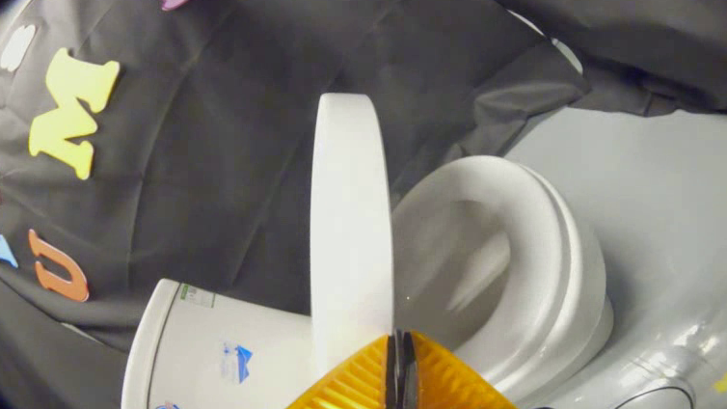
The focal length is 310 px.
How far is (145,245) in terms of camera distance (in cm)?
84.9

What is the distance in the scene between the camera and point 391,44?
0.791 metres

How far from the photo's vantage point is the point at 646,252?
0.381m

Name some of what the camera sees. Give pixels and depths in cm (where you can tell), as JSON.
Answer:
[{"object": "white tank", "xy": [205, 364], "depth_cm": 37.5}, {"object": "thin dark cable", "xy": [658, 389]}, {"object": "white toilet lid", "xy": [350, 229], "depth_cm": 14.6}, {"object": "black cloth wall", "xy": [234, 103], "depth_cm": 79.1}, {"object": "white seat ring", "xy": [533, 277]}]

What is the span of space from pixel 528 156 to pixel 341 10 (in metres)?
0.742

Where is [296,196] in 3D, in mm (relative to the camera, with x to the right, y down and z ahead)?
(-217, -31, 987)

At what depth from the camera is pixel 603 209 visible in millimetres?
521

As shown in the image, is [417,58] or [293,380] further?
[417,58]

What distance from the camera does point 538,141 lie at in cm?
82.9

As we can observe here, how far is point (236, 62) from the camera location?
73.6cm

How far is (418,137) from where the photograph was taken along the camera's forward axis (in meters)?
0.999

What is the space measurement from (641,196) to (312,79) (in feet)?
2.977

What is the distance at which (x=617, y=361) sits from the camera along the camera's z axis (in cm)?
31.5

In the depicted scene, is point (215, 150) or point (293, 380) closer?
point (293, 380)

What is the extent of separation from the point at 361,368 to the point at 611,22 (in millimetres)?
678

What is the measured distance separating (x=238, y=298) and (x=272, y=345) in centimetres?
68.3

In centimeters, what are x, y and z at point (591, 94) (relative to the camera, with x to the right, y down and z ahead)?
(65.0, -38.3, 66.7)

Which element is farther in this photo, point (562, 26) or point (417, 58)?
point (417, 58)
